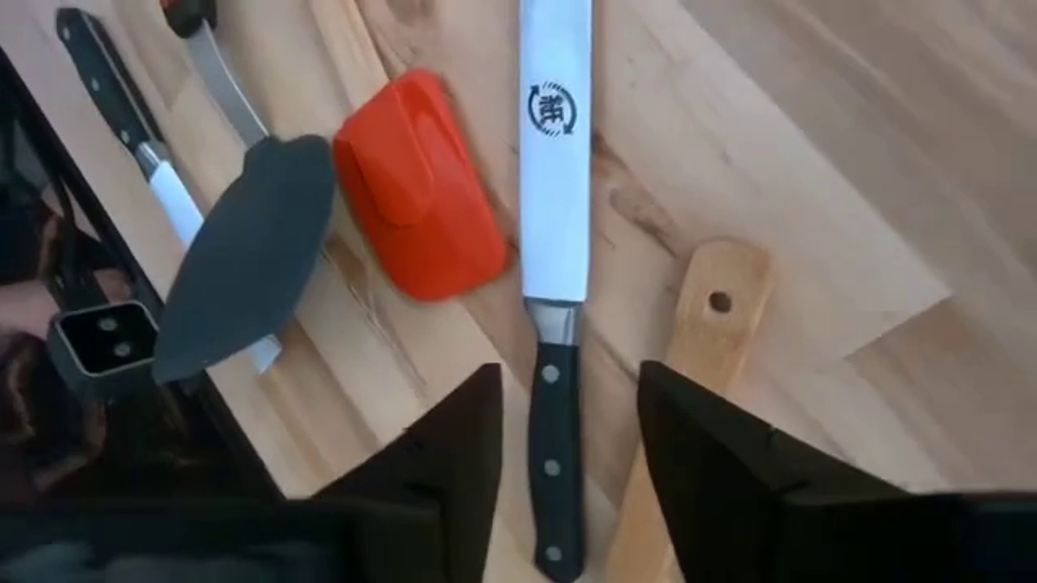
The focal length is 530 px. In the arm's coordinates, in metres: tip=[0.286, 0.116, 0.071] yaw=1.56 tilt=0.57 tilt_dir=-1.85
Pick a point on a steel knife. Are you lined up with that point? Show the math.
Steel knife: pixel (551, 276)
Going straight down, the gripper lands at: (687, 303)
Offset right in the picture ≈ -0.048 m
Offset up in the picture ≈ 0.005 m
Picture right, in the arm's axes = (cos(yaw), sin(yaw)) = (cos(1.56), sin(1.56)) = (0.011, 1.000)
Picture up, in the arm's axes = (-sin(yaw), cos(yaw)) = (-1.000, 0.011)
Move = offset right × picture right + offset up × picture up = -0.048 × (0.011, 1.000) + 0.005 × (-1.000, 0.011) = (-0.006, -0.048) m
Goal = tip + move = (0.286, 0.116) + (-0.006, -0.048) = (0.280, 0.068) m
Distance to move = √((-0.006)² + (-0.048)²) = 0.048 m
Lined up (within 0.02 m)? 0.048 ≥ 0.02, so no
